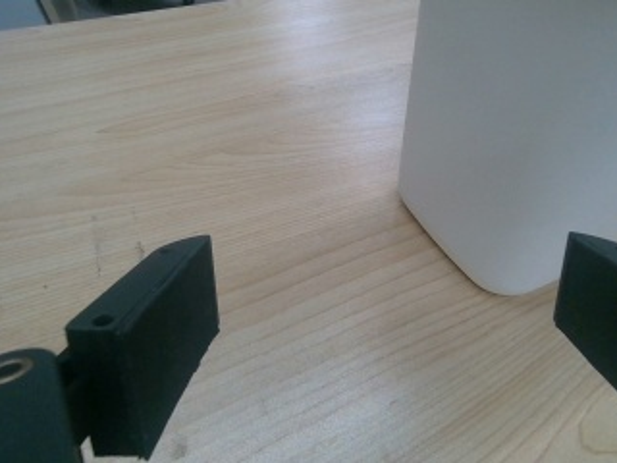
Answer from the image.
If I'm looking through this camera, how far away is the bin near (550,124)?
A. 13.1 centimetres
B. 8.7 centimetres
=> A
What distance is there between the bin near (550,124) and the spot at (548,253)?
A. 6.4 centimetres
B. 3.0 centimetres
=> A
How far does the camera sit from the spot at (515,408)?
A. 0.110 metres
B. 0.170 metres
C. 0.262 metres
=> B
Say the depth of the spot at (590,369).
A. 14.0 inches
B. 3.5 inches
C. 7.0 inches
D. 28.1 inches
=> C
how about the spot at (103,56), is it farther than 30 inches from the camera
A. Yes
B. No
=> B
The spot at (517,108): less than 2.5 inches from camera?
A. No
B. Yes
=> A
